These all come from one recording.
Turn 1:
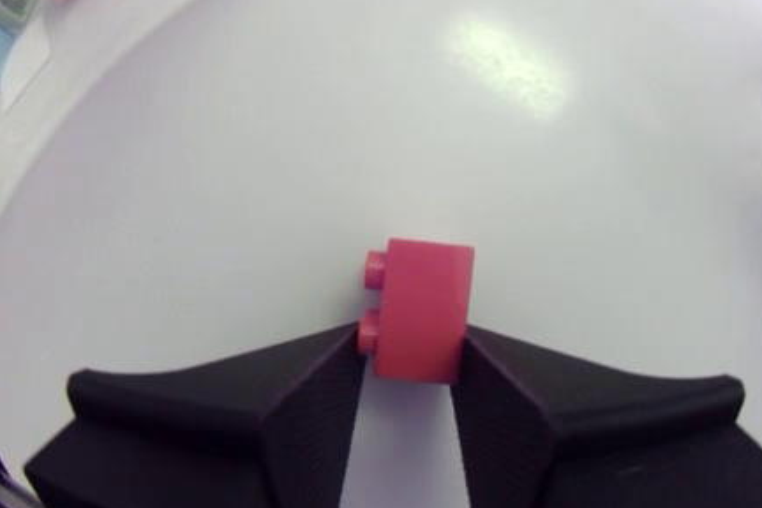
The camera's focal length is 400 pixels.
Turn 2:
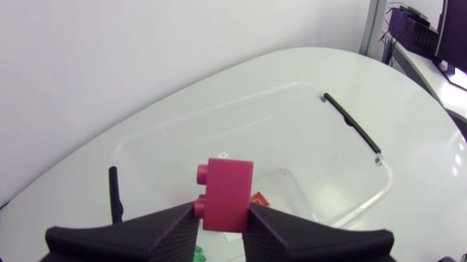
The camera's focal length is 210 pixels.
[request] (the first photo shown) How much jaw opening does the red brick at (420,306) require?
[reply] 2.3 cm.
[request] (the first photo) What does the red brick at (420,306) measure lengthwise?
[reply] 3.5 cm.
